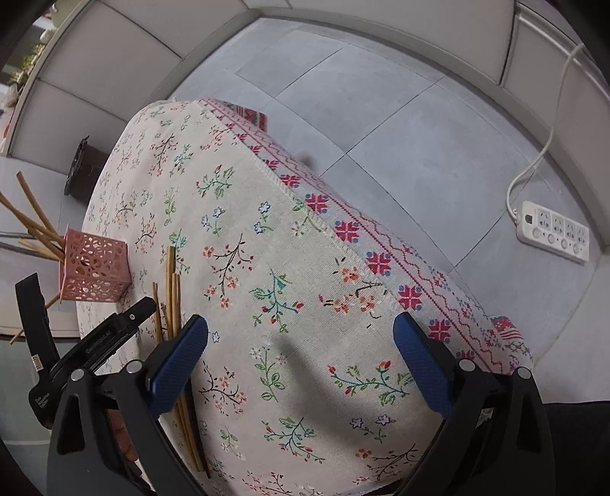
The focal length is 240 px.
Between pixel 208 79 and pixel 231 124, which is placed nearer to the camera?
pixel 231 124

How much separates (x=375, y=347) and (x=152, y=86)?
1.272 metres

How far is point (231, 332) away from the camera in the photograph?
0.173m

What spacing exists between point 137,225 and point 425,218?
45.2 cm

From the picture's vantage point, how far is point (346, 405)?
5.09 inches

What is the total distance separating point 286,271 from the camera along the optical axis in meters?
0.158

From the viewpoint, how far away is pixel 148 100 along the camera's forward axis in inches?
30.62

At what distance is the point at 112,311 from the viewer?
27.8 cm

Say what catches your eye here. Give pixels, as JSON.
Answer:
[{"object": "white power strip", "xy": [553, 229]}, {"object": "basket", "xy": [95, 271]}]

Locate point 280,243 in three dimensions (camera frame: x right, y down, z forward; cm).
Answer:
(-1.4, -0.6, 16.3)

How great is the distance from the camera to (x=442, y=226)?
13.98 inches

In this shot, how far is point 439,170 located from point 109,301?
0.594 metres

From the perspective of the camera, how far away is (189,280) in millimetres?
200

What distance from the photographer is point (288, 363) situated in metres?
0.151

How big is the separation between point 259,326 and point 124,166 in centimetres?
36.9

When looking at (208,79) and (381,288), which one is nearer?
(381,288)

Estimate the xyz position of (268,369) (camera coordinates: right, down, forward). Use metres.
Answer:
(-0.023, 0.086, 0.157)

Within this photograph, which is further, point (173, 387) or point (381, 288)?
point (381, 288)
